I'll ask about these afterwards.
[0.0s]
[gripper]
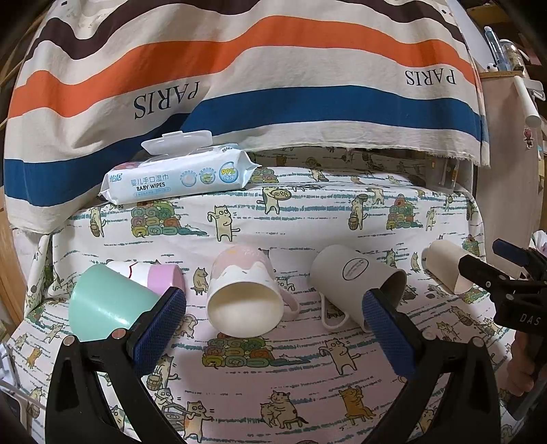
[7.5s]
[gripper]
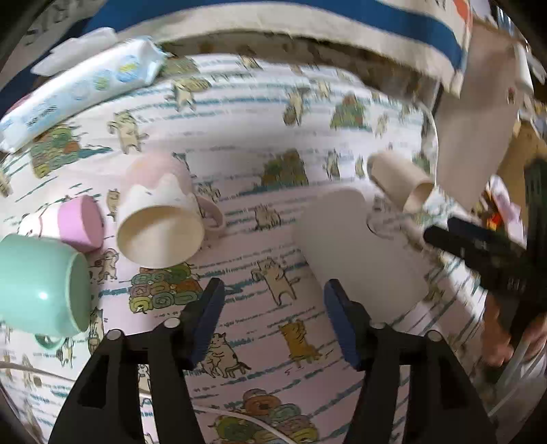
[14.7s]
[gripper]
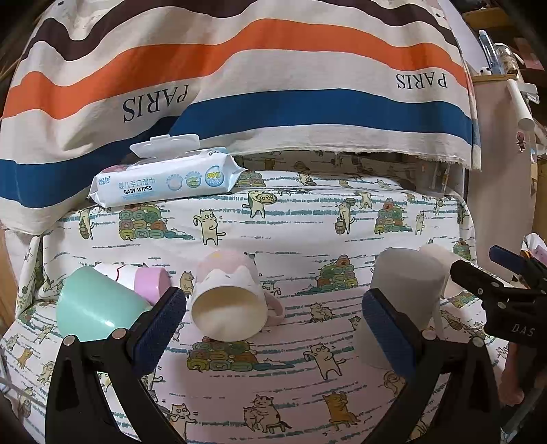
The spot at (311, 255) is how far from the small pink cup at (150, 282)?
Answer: about 23cm
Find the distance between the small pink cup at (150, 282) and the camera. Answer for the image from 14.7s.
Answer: about 22cm
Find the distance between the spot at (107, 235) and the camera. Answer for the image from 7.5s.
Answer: about 20cm
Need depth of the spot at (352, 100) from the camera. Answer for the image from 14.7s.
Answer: about 29cm
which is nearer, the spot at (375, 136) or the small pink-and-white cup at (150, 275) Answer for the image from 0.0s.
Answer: the small pink-and-white cup at (150, 275)
